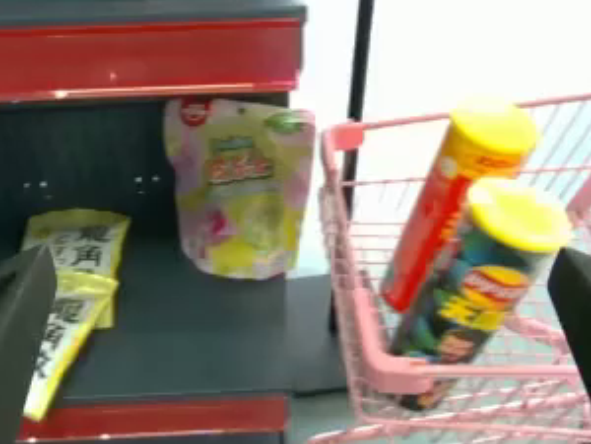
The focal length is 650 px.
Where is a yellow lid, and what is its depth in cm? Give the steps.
Position in the image: (517, 212)
Edge pixels: (468, 197), (571, 236)
Size in pixels = sqrt((571 - 468)**2 + (236 - 197)**2) = 110 px
Real size ~ 6.9 cm
Distance from the camera = focal length * real size / size in pixels = 650 * 6.9 / 110 = 40.8 cm
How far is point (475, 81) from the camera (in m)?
2.135
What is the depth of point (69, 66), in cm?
37.9
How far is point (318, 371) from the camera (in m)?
1.316
